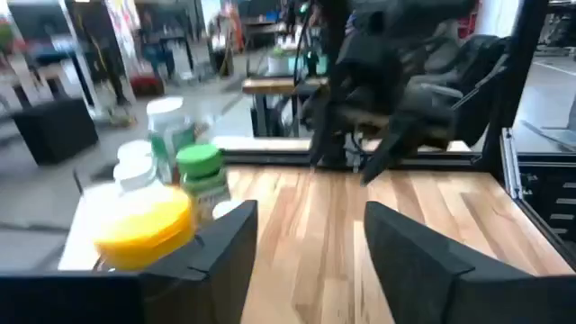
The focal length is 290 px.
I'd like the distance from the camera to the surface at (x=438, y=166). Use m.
0.695 m
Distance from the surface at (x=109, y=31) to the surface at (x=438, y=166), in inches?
187.5 in
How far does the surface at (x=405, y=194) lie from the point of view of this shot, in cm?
62.1 cm
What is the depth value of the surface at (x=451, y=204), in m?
0.581 m
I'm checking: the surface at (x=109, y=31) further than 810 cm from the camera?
Nope
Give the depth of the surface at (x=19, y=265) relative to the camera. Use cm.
167.0 cm
